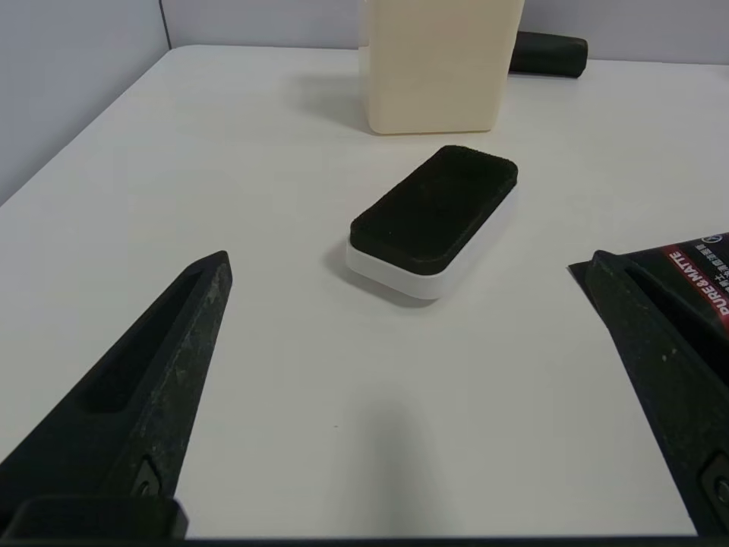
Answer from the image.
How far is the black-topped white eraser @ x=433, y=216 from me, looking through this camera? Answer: around 26.5 centimeters
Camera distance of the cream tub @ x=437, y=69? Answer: around 36.6 centimeters
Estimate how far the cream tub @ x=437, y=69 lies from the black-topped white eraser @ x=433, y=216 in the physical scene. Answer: around 15.9 centimeters
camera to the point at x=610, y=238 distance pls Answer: around 30.7 centimeters
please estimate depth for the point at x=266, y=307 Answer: around 25.5 centimeters
